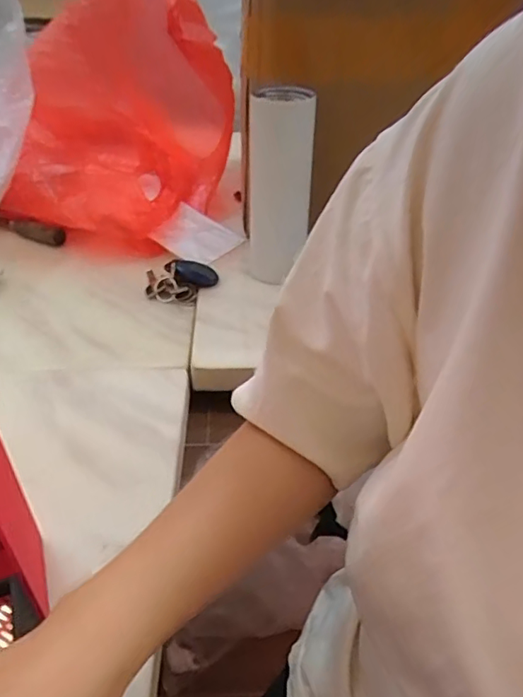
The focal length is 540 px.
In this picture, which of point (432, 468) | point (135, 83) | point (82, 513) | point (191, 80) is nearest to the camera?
point (432, 468)

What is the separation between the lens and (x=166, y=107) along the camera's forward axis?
3.417ft

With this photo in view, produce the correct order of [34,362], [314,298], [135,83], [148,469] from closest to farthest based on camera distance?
1. [314,298]
2. [148,469]
3. [34,362]
4. [135,83]

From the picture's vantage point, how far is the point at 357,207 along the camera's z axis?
0.262m

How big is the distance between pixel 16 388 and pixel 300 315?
1.122 ft

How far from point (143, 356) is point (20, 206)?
1.125 ft

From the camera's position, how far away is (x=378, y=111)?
60.6cm

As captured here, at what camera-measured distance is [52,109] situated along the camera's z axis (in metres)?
0.795

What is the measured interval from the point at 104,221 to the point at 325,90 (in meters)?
0.315

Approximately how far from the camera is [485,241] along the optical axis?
205 mm

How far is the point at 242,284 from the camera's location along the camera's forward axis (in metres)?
0.656

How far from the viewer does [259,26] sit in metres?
0.590

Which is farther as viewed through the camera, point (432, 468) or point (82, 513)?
point (82, 513)

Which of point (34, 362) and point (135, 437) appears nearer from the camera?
point (135, 437)

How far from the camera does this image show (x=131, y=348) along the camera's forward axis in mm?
565

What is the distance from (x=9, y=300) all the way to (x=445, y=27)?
567 millimetres

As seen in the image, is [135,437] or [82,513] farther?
[135,437]

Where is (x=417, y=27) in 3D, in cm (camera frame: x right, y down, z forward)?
(16.3, -33.6, 56.9)

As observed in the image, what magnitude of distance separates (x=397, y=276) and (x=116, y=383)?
0.356 metres

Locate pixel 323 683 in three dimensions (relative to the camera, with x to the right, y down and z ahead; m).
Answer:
(0.049, 0.265, 0.430)

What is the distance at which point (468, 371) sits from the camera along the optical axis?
0.205 meters

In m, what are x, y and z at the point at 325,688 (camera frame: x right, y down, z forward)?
(0.050, 0.267, 0.427)

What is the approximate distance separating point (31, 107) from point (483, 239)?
0.724m
